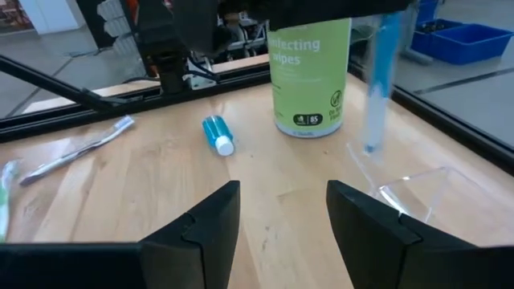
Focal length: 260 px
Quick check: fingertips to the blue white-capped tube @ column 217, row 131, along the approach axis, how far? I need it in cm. approx. 28.3 cm
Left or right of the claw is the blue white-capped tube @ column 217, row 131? left
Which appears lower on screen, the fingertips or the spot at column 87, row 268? the spot at column 87, row 268
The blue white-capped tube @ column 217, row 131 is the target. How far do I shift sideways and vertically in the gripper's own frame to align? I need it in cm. left: 7.4 cm / down: 6.3 cm
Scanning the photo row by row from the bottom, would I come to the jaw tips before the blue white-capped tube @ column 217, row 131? yes
